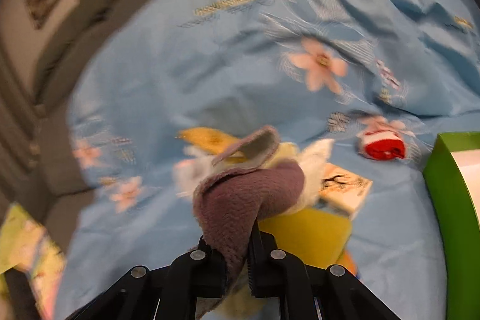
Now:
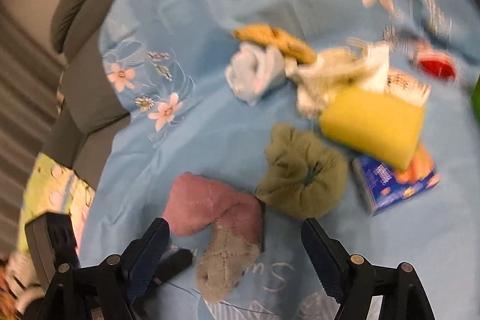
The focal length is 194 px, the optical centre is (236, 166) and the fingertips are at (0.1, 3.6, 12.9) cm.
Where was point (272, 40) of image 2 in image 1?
[212, 147]
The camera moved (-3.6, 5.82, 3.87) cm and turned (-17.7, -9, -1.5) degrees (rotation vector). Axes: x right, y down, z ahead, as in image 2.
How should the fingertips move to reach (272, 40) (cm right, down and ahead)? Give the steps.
Match in image 1: (212, 147)
Lens distortion: too large to triangulate
Depth by eye ≈ 21.3 cm
Right of the camera ≈ 4.8 cm
Down from the camera ≈ -16.6 cm
Offset = (right, down, depth) − fingertips = (4.8, -16.6, 21.3) − (0.1, 3.6, 12.9) = (4.7, -20.2, 8.4) cm
Would closing now pinch that exact spot? no
